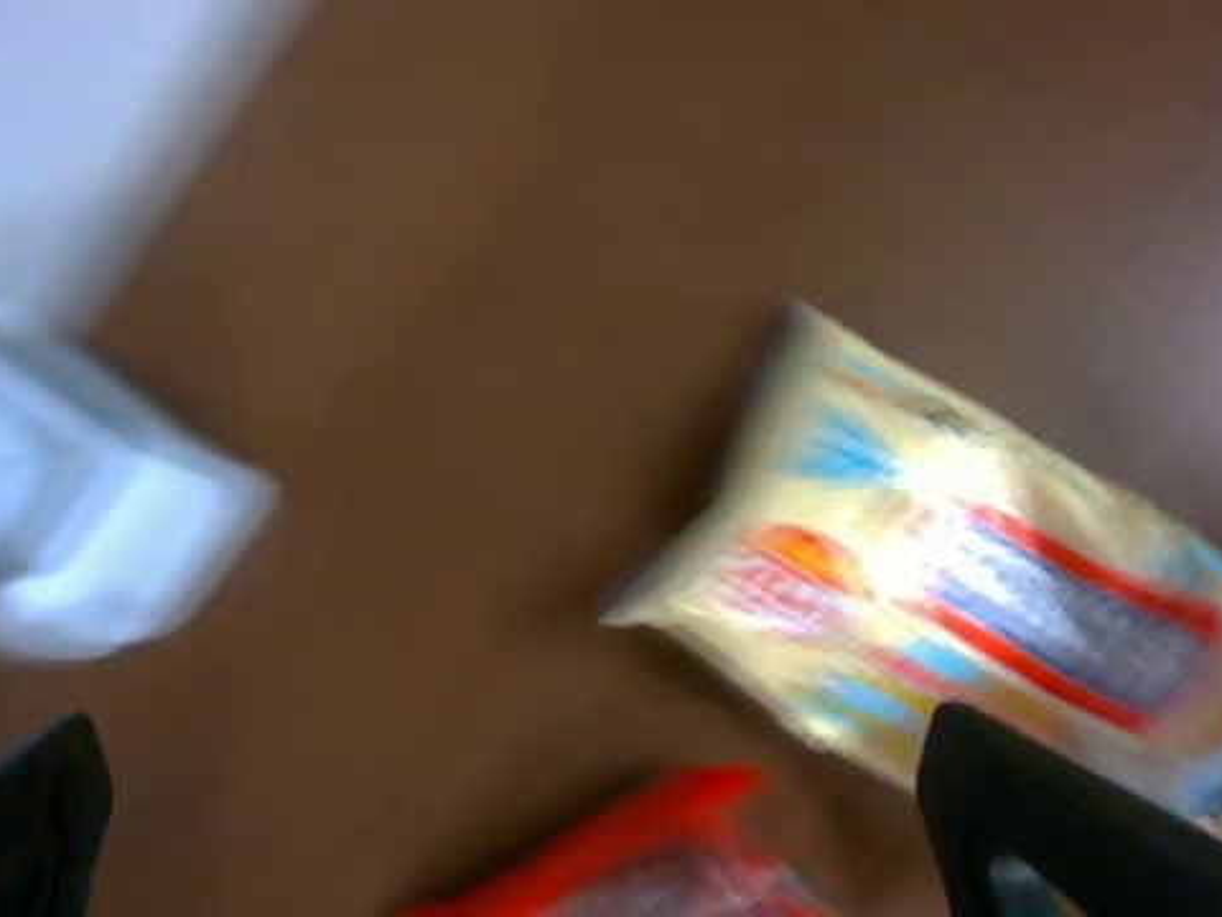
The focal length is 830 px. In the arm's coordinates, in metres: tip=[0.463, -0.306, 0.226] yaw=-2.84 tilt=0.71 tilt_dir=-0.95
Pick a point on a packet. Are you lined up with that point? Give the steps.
Packet: at (915, 569)
Where the gripper would land if it went straight down: (672, 674)
Gap right in the picture ~ 0.079 m
Gap up in the picture ~ 0.034 m
Picture right, in the arm's axes = (cos(yaw), sin(yaw)) = (cos(-2.84), sin(-2.84)) = (-0.955, -0.297)
Picture up, in the arm's axes = (-sin(yaw), cos(yaw)) = (0.297, -0.955)
Move = gap right * picture right + gap up * picture up = 0.079 * (-0.955, -0.297) + 0.034 * (0.297, -0.955) = (-0.065, -0.056) m
Goal = tip + move = (0.463, -0.306) + (-0.065, -0.056) = (0.398, -0.362) m
Distance to move = sqrt((-0.065)**2 + (-0.056)**2) = 0.086 m
Lined up (within 0.02 m)? 0.086 >= 0.02, so no
